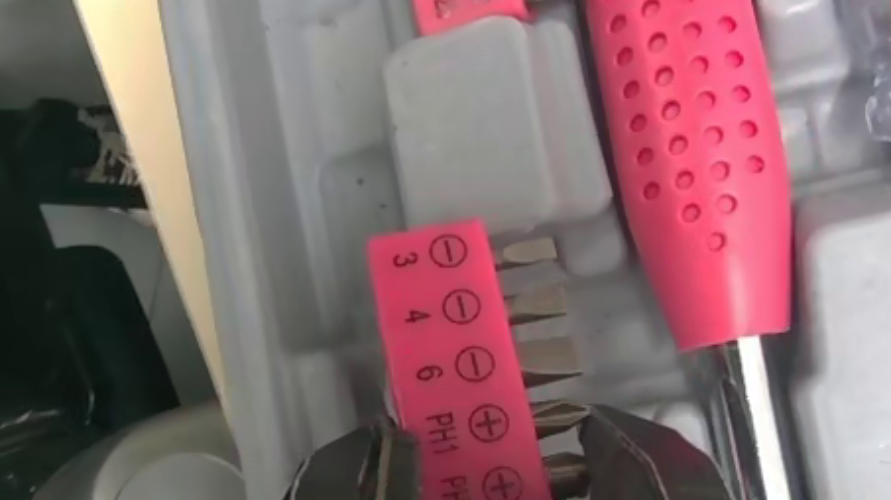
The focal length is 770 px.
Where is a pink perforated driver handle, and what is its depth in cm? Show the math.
Pixel: (679, 54)
Endpoints: (608, 120), (772, 88)
Apparent span = sqrt((772 - 608)^2 + (120 - 88)^2) = 167 px
Physical span: about 2.1 cm
Depth = focal length * physical span / apparent span = 770 * 2.1 / 167 = 9.7 cm
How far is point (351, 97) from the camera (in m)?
0.127
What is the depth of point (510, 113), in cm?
10.6
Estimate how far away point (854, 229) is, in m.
0.097
